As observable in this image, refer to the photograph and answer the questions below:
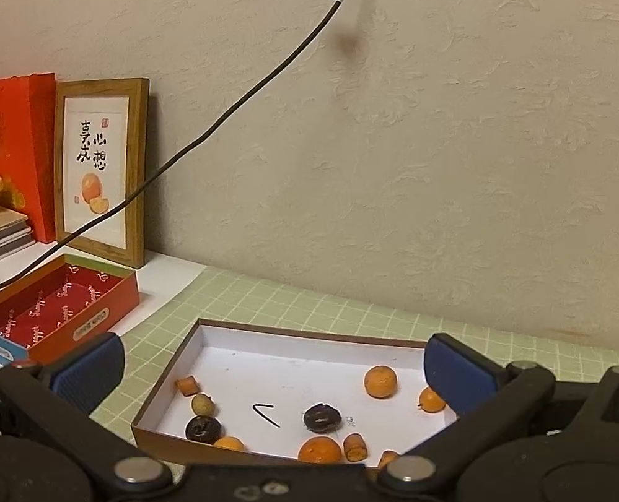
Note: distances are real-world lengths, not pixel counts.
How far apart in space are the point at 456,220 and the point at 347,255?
0.186m

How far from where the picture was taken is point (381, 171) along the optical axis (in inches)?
26.46

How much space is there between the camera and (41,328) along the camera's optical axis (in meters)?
0.617

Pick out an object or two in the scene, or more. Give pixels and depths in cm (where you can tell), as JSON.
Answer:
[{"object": "red open box", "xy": [52, 310], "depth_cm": 66.4}, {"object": "black cable", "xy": [266, 80]}]

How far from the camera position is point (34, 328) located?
0.612 meters

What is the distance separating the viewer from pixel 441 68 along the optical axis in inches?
22.90

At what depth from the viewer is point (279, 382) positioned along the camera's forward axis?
55.5 centimetres

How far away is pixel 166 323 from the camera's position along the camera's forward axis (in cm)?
65.9

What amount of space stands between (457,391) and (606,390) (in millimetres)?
50

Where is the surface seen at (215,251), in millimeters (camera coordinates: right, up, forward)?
(-171, -2, 835)

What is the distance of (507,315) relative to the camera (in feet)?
2.223

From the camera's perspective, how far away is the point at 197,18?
26.56 inches

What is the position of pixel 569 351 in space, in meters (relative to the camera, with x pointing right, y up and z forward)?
(0.393, -0.155, 0.607)

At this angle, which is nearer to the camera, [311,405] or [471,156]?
[311,405]

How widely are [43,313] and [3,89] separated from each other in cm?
51.0

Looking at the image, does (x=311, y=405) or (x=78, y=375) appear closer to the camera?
(x=78, y=375)

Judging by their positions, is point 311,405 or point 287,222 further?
point 287,222

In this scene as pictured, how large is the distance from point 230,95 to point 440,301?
1.543 ft
